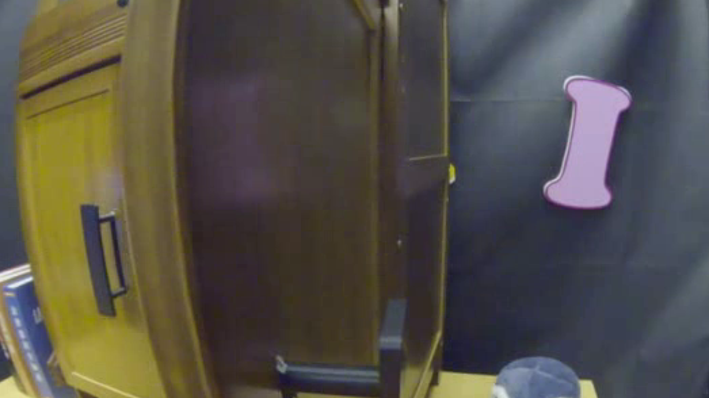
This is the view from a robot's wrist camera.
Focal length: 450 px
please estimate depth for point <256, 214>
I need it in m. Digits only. 0.134
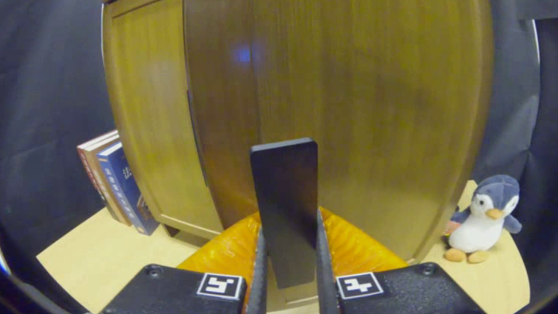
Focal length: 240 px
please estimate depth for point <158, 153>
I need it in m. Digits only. 0.352
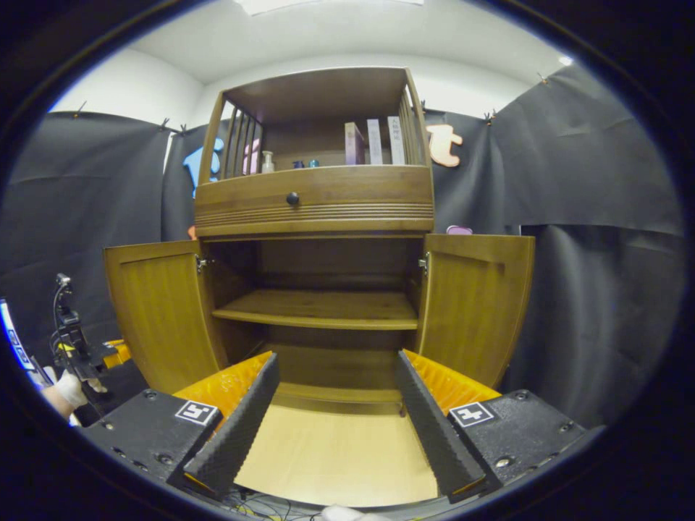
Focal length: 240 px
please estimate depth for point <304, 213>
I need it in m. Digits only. 0.445
